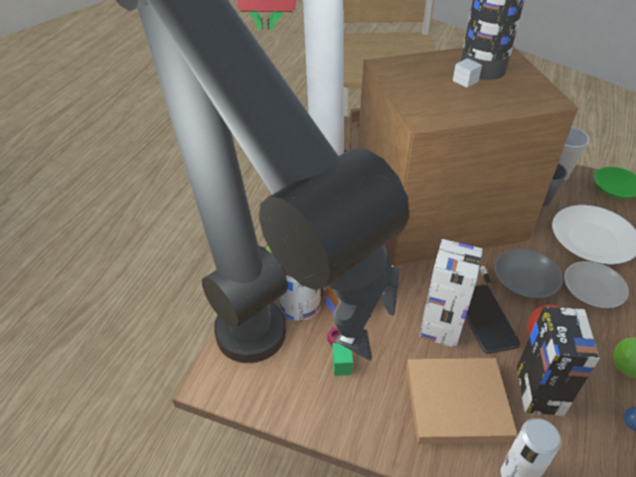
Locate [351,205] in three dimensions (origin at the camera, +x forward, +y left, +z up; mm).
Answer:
(511, -29, 29)

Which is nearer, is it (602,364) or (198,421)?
(602,364)

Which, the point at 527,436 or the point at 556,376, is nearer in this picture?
the point at 527,436

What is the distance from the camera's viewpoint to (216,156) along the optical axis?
0.793 metres

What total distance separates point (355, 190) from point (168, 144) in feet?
7.782

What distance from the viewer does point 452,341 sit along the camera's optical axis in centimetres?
104.6

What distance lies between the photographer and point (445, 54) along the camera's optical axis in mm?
1163

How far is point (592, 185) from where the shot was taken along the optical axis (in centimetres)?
138.6

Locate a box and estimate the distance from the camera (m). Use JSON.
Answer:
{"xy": [459, 401], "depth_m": 0.951}

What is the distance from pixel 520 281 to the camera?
1.164 metres

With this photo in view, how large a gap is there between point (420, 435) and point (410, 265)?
38.4 centimetres

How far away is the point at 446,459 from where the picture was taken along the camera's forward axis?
90.9cm

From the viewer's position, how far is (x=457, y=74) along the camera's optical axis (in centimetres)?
107.5

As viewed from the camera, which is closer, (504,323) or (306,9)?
(306,9)

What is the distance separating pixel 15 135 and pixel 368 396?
247.5 cm

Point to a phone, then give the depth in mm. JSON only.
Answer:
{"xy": [490, 322], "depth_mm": 1087}

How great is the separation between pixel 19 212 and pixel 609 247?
2187 millimetres

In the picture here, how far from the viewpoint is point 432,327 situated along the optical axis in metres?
1.038

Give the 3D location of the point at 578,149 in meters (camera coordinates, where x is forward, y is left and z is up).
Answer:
(1.317, -0.589, 0.201)
